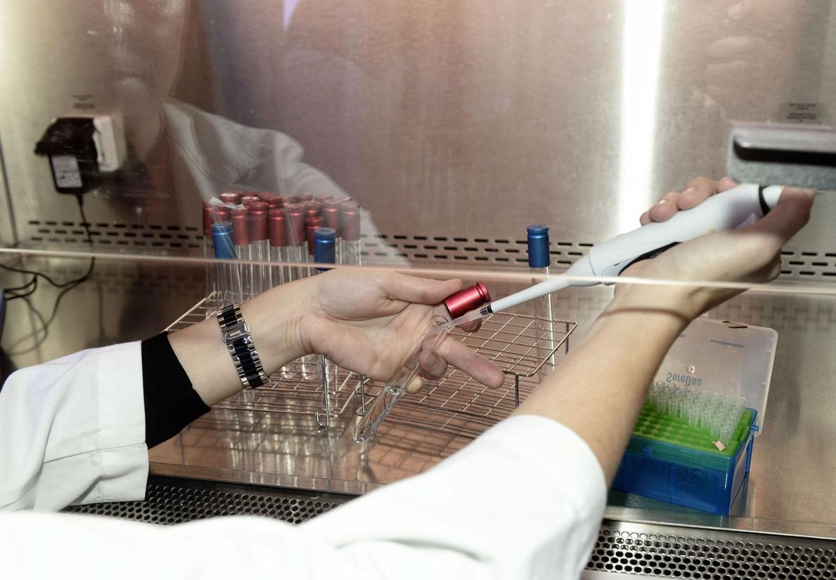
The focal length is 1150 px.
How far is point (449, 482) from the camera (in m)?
0.627
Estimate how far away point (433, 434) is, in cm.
86.6
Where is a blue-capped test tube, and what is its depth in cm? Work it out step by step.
Pixel: (327, 365)
Edge pixels: (323, 228), (327, 424)
Span in pixels = sqrt((327 - 323)^2 + (424 - 228)^2) = 196 px
Actual span ≈ 15.9 cm
Depth = focal length * actual span / span in pixels = 1150 * 15.9 / 196 = 93.3 cm
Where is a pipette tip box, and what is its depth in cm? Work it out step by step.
Pixel: (694, 449)
Edge pixels: (664, 500), (745, 325)
Span in pixels = sqrt((745 - 664)^2 + (500 - 325)^2) = 193 px
Actual span ≈ 13.6 cm
Depth = focal length * actual span / span in pixels = 1150 * 13.6 / 193 = 81.0 cm
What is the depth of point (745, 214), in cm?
65.2
